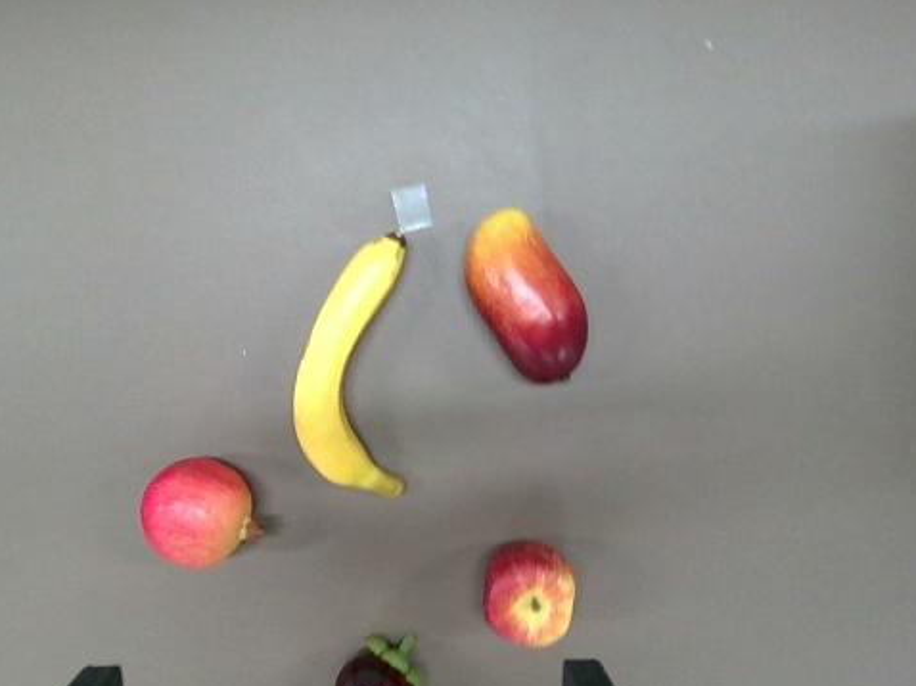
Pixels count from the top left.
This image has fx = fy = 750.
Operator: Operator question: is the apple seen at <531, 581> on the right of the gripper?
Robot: Yes
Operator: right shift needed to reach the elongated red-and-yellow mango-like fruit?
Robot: Yes
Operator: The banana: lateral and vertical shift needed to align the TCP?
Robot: Left by 0.039 m, up by 0.003 m
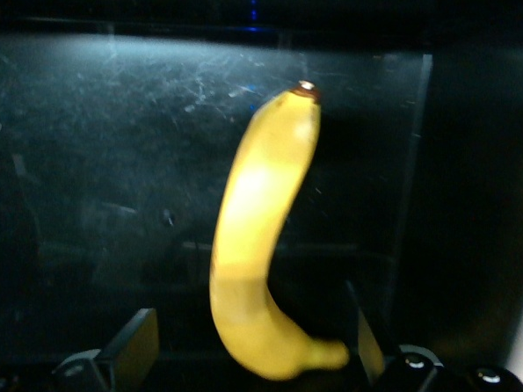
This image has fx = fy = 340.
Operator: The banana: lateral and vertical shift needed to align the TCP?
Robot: Left by 0.003 m, down by 0.030 m
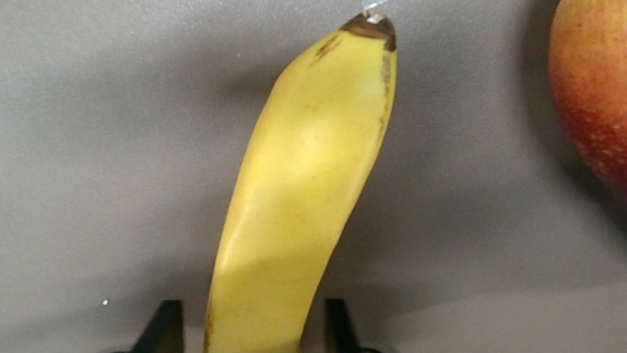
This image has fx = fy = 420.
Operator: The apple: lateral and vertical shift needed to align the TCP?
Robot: Right by 0.087 m, up by 0.101 m
